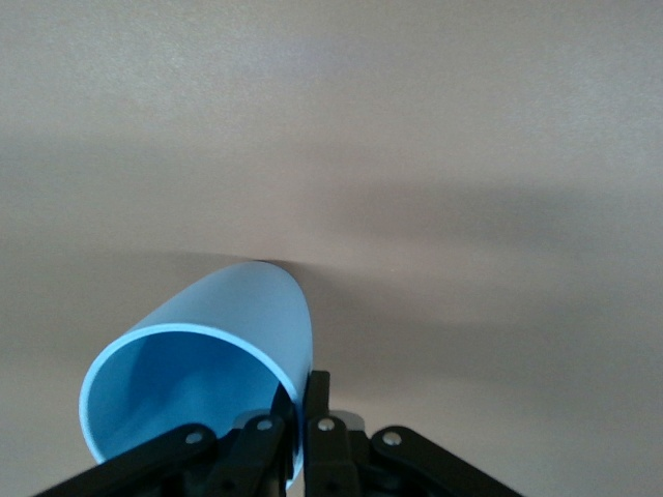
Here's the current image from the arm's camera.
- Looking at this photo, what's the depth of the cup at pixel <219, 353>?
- Roughly 8.2 inches.
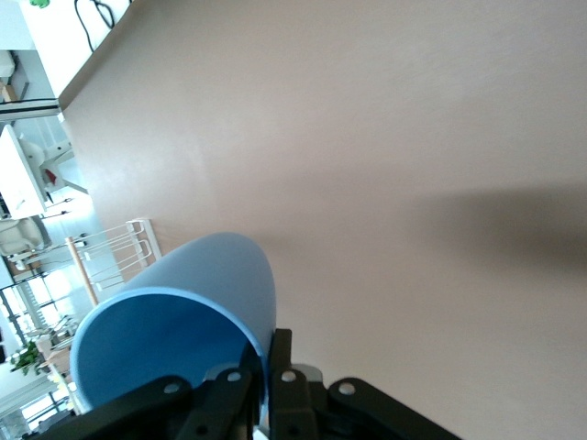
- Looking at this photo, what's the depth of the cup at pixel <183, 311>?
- Roughly 7.9 inches.
